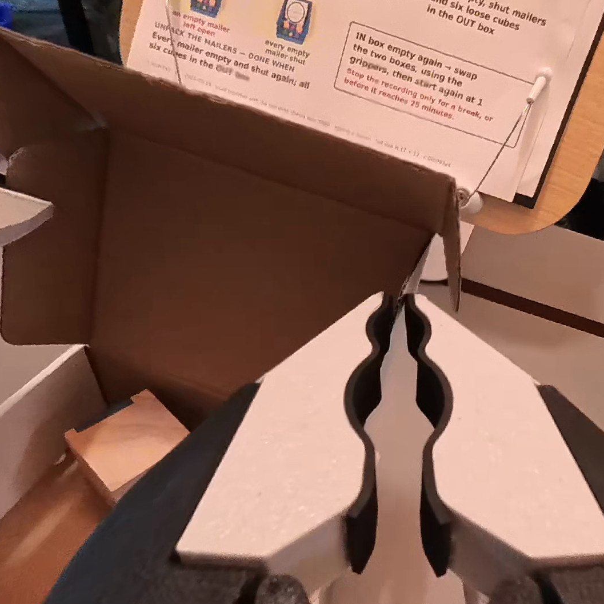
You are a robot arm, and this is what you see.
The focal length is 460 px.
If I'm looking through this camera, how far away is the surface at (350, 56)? About 12.3 inches
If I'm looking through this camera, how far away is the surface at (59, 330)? About 8.9 inches
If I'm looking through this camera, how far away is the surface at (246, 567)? About 2.5 inches
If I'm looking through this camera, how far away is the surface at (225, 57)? About 13.5 inches
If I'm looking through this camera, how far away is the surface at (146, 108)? About 6.9 inches
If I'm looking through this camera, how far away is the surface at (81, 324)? About 9.3 inches
